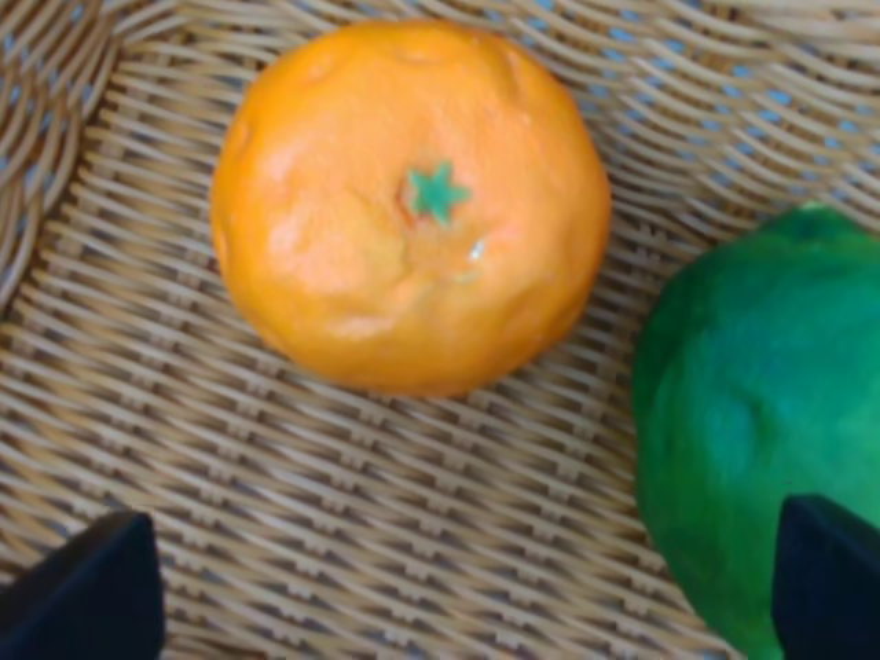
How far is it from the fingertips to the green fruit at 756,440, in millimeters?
56
